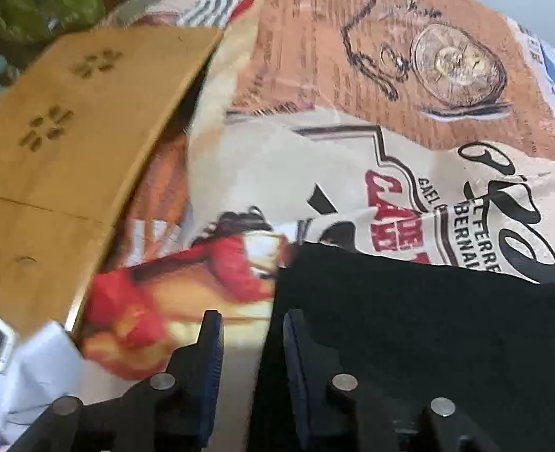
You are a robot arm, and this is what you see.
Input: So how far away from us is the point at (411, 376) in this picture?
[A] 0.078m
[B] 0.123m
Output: B
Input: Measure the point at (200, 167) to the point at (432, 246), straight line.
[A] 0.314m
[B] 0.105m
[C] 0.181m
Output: C
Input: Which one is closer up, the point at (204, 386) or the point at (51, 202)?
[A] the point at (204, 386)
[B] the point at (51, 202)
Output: A
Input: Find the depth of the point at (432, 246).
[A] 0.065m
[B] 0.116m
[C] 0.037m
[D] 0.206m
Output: D
